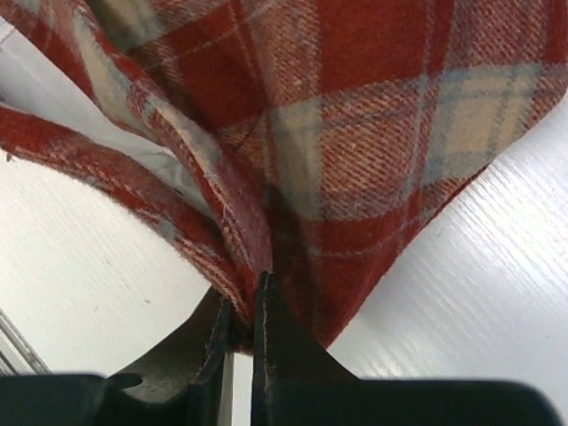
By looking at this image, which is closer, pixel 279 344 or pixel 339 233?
pixel 279 344

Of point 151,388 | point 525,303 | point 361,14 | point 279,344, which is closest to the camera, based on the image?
point 151,388

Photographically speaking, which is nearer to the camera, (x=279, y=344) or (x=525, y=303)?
(x=279, y=344)

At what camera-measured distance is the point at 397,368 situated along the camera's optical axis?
0.762 feet

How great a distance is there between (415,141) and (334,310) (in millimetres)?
73

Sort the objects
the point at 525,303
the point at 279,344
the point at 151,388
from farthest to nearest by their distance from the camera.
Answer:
the point at 525,303 → the point at 279,344 → the point at 151,388

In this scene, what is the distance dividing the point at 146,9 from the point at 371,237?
0.443 ft

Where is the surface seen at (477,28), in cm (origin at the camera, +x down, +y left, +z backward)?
(-6.3, -6.5, -17.0)

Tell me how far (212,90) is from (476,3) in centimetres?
10.5

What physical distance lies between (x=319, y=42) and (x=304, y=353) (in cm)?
12.1

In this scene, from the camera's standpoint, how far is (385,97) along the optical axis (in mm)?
173

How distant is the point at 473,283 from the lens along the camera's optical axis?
0.726ft

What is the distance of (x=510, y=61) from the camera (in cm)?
17.6

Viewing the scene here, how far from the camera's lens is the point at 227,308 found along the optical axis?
114 mm

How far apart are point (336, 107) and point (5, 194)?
20.1cm

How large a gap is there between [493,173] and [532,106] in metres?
0.039

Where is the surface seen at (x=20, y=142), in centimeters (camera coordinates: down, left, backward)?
(-2.0, 7.5, -13.6)

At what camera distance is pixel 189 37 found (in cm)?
20.7

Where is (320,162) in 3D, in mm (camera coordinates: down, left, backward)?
(-19, -13, -183)

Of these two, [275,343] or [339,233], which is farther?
[339,233]

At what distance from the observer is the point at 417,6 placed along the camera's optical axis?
16.4 cm

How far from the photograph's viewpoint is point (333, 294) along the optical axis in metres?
0.198

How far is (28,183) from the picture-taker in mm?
266
